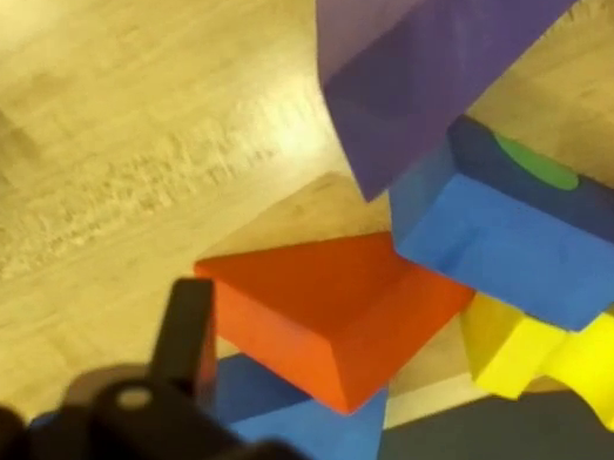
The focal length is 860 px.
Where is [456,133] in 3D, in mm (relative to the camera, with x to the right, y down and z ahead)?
(48, -31, 276)

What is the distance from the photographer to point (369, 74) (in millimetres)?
209

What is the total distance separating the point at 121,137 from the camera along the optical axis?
0.294m

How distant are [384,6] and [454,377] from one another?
192mm

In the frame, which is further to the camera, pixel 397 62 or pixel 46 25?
pixel 46 25

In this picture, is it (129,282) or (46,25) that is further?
(129,282)

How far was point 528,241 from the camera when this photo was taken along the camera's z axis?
273 millimetres

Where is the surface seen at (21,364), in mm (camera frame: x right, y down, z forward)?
(-120, 57, 362)

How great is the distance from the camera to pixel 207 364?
133mm

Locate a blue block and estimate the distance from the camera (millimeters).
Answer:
[531,247], 275 millimeters

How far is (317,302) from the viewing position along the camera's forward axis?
29.9cm

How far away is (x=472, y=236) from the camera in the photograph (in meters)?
0.273

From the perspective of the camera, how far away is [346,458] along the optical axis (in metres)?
0.339

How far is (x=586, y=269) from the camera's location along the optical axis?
280 mm

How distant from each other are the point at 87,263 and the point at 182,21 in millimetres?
109

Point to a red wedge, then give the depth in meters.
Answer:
[331, 310], 0.295 meters

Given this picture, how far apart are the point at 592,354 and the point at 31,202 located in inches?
8.45

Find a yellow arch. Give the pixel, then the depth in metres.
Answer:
(582, 358), 0.325 metres

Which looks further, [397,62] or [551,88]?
[551,88]
